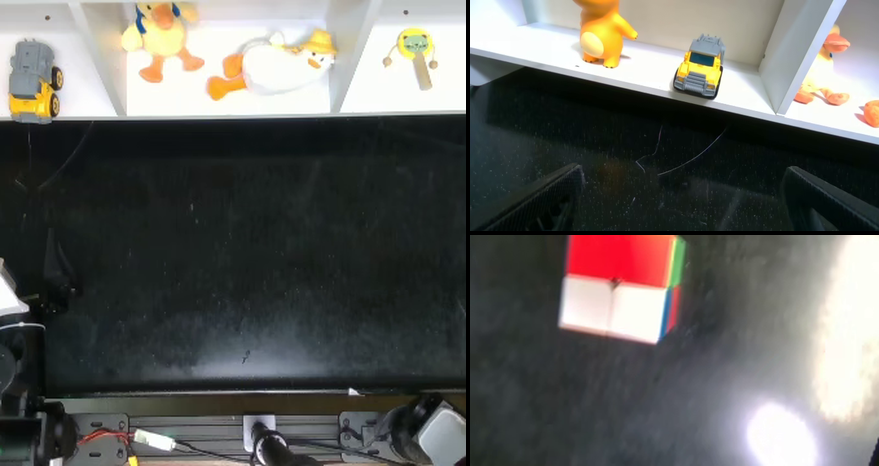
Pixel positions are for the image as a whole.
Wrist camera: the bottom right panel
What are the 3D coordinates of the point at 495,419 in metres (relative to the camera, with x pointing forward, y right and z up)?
(0.264, -0.123, -0.047)

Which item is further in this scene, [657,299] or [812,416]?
[812,416]

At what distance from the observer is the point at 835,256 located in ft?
0.715

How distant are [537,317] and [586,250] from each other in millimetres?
79

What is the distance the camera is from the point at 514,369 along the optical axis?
255 millimetres

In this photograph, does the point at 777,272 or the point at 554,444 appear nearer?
the point at 777,272

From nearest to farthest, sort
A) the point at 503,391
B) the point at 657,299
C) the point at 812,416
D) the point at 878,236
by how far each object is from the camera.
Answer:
the point at 657,299
the point at 878,236
the point at 812,416
the point at 503,391

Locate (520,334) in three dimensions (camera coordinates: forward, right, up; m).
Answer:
(0.249, -0.100, 0.010)

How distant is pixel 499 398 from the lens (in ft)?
0.854

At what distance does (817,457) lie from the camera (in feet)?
0.787

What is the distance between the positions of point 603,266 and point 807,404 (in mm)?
136

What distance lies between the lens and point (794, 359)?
0.231 metres

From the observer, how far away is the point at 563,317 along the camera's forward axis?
7.75 inches

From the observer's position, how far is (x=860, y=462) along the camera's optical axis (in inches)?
9.36

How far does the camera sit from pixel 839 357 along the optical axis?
8.97 inches

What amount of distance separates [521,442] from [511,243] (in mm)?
132

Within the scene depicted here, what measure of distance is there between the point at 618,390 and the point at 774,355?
0.095 meters
